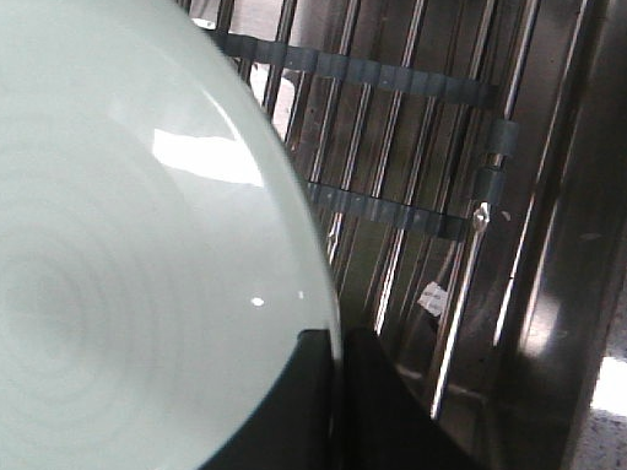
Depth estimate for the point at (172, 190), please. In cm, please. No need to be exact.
14 cm

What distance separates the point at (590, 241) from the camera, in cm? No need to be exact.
24 cm

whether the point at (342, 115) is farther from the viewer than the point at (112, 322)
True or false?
True

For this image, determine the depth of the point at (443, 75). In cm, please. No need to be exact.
30 cm

